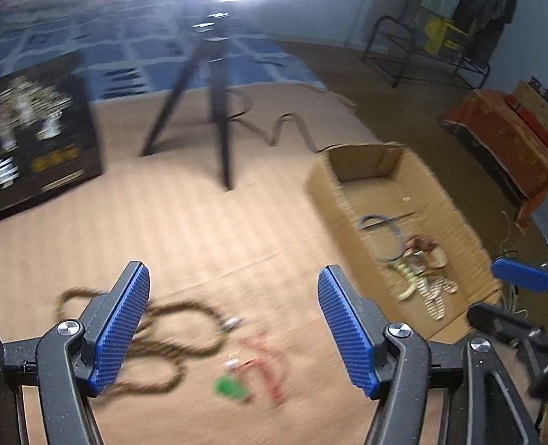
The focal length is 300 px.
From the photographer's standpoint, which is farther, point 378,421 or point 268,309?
point 268,309

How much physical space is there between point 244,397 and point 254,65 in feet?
2.087

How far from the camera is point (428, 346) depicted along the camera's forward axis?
2.92 inches

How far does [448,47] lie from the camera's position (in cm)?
168.1

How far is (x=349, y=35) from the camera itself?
1.842m

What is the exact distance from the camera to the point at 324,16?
1.642 meters

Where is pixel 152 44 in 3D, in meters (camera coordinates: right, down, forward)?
(-0.283, -0.430, 0.601)

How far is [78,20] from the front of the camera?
0.622 metres

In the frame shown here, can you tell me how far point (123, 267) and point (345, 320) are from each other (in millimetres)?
244

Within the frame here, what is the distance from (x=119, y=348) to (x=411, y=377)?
81 mm

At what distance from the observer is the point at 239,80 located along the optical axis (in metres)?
0.558

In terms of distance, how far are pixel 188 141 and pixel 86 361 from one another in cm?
37.7

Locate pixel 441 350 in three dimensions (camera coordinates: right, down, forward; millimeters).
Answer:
(53, 40, 78)

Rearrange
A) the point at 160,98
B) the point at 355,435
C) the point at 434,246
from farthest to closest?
the point at 160,98 > the point at 434,246 > the point at 355,435

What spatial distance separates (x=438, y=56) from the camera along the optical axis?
1.708m

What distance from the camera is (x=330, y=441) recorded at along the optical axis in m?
0.223

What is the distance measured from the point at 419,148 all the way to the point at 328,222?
1.139 metres

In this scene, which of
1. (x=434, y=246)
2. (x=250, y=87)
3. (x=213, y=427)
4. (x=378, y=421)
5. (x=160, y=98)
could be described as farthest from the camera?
(x=250, y=87)

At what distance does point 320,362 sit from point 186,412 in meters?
0.130

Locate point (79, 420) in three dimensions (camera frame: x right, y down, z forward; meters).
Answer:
(-0.037, 0.042, 0.043)

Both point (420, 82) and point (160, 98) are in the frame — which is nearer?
point (160, 98)

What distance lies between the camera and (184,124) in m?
0.420

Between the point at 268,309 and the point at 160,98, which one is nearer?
the point at 268,309
